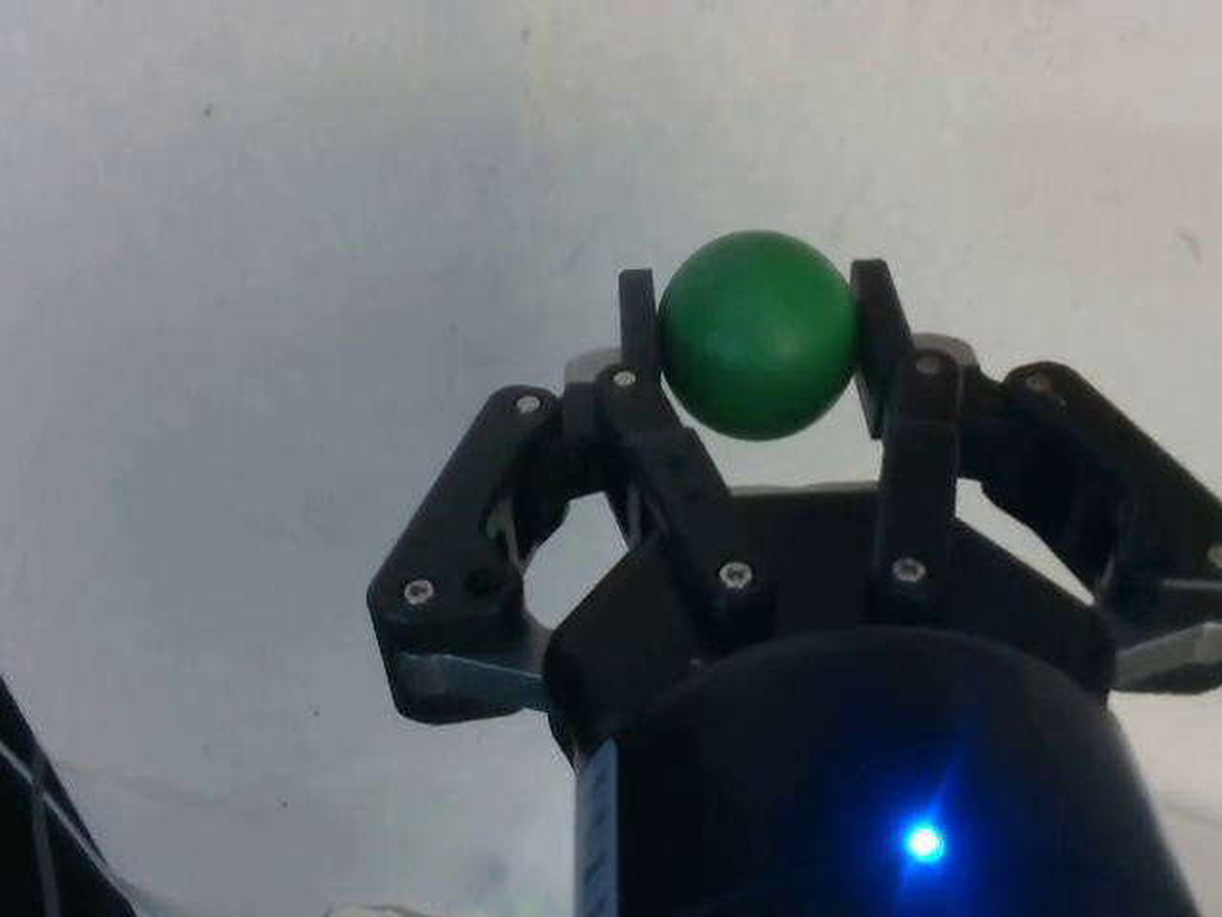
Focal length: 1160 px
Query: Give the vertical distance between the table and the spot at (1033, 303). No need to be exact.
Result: Its height is 0 inches.
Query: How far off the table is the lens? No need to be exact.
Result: The camera is at 15 inches.
